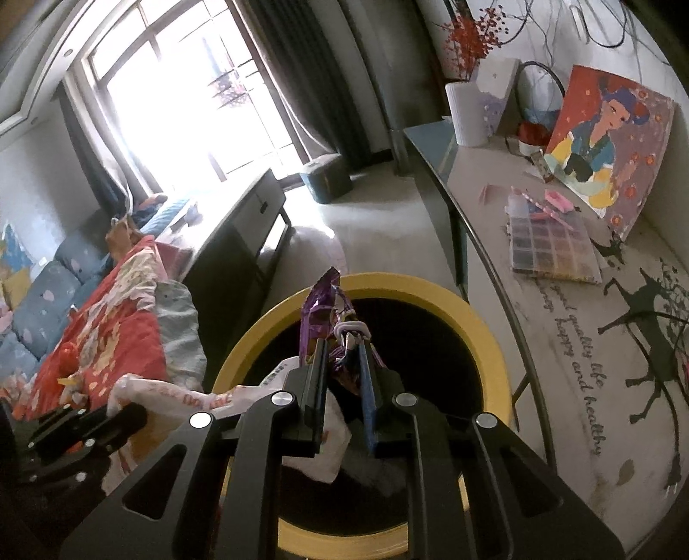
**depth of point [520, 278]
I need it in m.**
0.293m

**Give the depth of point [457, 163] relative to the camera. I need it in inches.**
22.8in

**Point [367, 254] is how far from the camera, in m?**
1.162m

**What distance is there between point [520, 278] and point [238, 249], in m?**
0.989m

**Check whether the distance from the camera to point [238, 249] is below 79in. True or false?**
true

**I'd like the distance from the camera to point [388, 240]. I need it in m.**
1.178m

